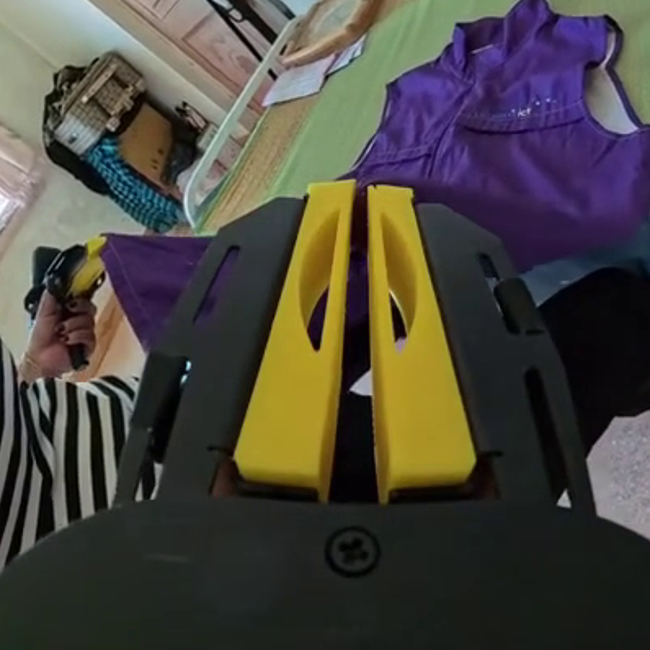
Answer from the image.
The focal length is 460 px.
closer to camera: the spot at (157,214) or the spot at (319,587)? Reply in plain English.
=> The spot at (319,587) is in front.
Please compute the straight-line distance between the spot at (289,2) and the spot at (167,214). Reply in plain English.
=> It's about 2.10 meters.
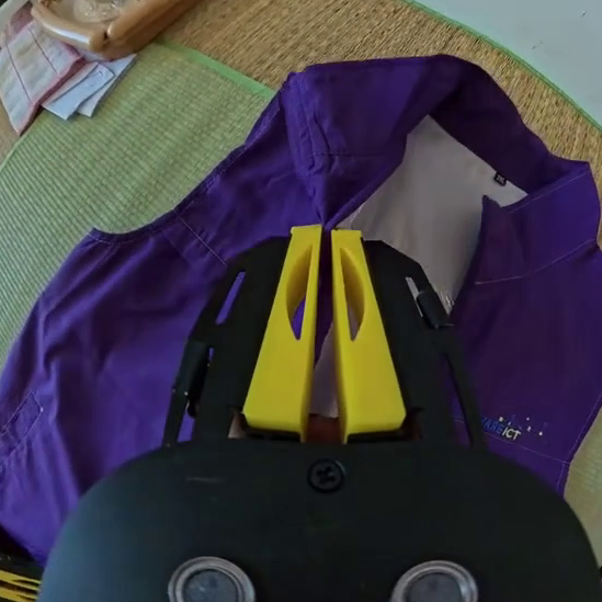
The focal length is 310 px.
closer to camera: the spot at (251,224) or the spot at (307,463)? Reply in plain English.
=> The spot at (307,463) is in front.
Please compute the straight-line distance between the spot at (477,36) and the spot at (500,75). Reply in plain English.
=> It's about 0.08 meters.
